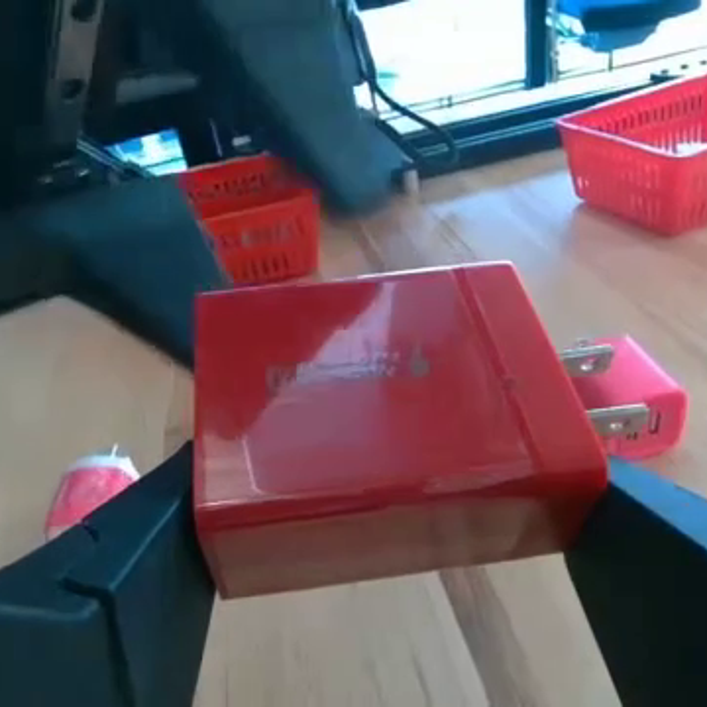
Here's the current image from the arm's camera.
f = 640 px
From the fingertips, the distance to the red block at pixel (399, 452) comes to 1 inch.
